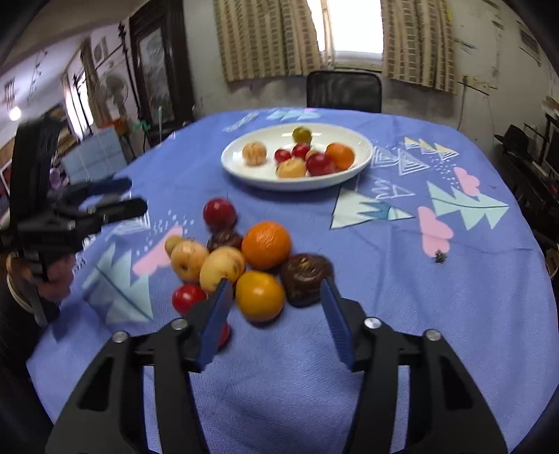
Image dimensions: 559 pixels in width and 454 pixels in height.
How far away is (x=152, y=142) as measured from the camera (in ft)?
5.352

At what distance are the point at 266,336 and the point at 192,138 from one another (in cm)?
56.7

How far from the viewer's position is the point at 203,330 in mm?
75

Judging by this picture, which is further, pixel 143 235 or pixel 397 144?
pixel 397 144

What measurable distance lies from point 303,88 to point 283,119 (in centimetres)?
91.2

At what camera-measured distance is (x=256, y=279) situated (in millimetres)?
160

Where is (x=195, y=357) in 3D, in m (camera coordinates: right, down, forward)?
(-0.029, 0.045, 0.062)

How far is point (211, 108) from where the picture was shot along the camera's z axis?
1.526 m

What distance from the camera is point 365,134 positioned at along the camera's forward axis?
437mm

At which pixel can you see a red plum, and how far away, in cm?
[219, 213], 23.9 cm

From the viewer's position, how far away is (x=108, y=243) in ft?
0.847

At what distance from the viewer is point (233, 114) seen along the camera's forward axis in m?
0.694

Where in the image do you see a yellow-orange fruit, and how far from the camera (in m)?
(260,295), 0.152 m

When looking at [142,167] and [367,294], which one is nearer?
[367,294]

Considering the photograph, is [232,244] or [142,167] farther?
[142,167]

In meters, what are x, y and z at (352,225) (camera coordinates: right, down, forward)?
(0.085, -0.003, 0.233)

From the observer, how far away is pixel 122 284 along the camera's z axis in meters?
0.199

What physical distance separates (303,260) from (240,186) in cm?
18.2

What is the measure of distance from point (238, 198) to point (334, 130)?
25.4 centimetres
